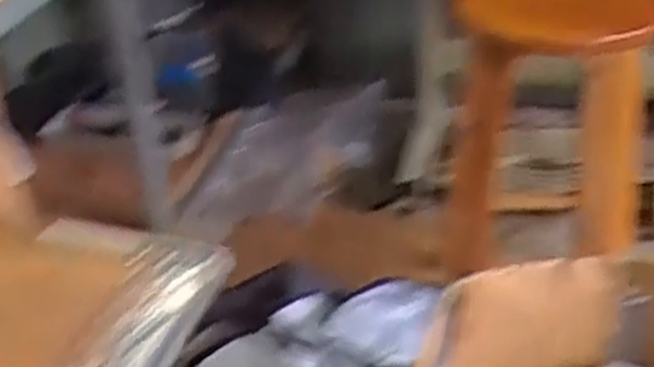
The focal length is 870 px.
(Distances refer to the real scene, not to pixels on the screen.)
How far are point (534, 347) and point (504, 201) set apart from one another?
0.76 meters

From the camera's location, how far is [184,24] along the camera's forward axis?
2635 millimetres

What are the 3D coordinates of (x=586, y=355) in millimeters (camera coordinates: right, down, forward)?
(241, 160, 834)

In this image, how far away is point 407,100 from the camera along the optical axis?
216.4 centimetres

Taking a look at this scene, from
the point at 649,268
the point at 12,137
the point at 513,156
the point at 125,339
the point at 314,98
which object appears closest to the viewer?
the point at 125,339

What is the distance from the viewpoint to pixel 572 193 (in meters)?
1.56

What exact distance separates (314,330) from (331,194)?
80.8 cm

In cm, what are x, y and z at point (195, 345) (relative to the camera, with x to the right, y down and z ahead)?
(-21.0, 25.9, 139.1)

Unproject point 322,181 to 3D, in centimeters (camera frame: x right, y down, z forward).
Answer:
(-1.1, -0.4, 199.6)

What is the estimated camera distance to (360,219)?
171.2 centimetres

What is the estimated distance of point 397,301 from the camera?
1.36 metres

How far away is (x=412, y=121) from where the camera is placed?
2231 millimetres

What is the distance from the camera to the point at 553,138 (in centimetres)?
187.7

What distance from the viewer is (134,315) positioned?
421 millimetres

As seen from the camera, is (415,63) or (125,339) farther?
(415,63)

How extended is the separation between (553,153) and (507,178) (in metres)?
0.37

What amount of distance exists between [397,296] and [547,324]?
0.57 m

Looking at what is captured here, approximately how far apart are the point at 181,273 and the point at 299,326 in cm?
80.1

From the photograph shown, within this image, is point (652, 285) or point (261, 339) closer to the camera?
point (652, 285)

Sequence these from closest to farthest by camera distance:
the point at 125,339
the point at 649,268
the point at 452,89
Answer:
the point at 125,339, the point at 649,268, the point at 452,89

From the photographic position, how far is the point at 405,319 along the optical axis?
1327mm

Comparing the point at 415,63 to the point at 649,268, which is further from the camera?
the point at 415,63

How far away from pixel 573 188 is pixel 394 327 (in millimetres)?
486
